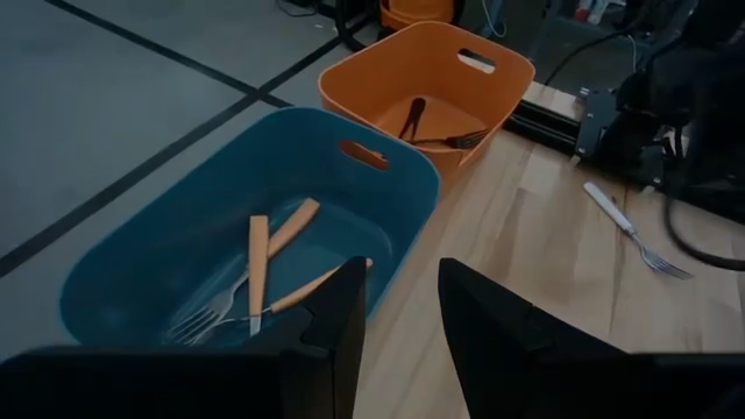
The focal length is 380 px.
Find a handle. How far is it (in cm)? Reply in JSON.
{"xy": [596, 193], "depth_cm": 51.8}
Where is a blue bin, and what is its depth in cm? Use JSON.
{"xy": [169, 260], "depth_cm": 30.7}
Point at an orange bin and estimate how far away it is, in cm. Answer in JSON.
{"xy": [425, 64], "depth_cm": 57.6}
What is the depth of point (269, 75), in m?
2.130
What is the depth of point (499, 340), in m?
0.068
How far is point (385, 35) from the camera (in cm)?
245.1
